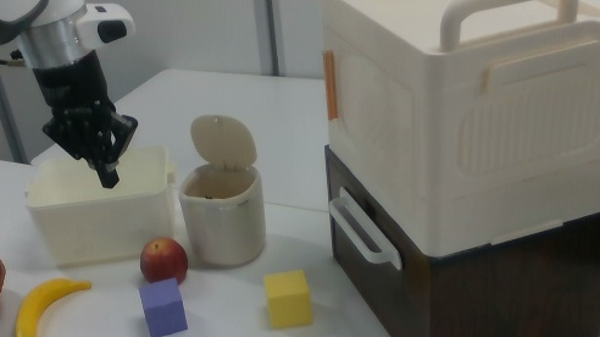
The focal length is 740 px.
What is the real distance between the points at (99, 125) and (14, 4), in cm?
19.7
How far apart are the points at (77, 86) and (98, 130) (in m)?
0.068
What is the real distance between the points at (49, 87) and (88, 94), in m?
0.044
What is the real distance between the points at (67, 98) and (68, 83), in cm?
1.8
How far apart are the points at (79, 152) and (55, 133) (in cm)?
3.7
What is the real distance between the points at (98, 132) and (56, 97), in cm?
6.9
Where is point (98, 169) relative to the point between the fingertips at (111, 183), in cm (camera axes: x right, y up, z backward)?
-1.2, 1.6, 2.5
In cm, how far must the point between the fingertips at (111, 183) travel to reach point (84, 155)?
5.3
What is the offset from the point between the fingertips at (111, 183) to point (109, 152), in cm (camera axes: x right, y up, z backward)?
0.5, 3.6, 4.3
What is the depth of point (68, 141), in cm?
92.1
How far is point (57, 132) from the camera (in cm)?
91.2
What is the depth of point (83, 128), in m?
0.881
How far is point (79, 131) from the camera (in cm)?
89.5
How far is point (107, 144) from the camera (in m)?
0.921
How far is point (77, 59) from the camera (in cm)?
82.6
